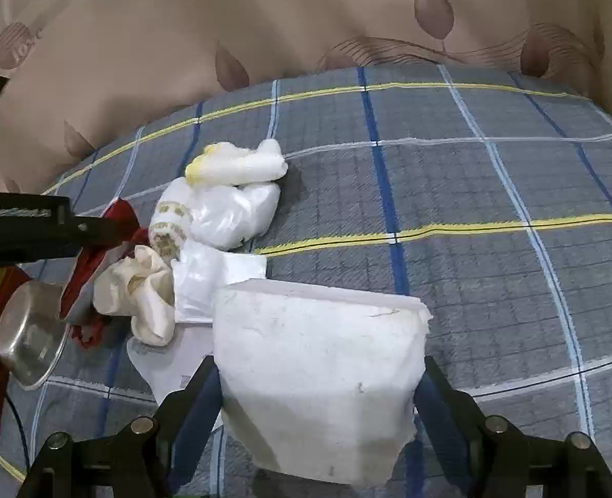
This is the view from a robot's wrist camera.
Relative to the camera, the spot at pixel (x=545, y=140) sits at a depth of 237 mm.
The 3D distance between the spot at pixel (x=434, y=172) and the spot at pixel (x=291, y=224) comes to 122 mm.
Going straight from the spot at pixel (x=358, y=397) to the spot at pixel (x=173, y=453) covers 58 mm.
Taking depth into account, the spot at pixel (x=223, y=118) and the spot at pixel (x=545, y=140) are 362 mm apart.
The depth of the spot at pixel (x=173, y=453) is 60 mm.
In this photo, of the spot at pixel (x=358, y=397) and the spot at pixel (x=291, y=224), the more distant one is the spot at pixel (x=291, y=224).
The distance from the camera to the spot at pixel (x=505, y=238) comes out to 188 mm.
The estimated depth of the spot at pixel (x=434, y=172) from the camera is 238 mm.
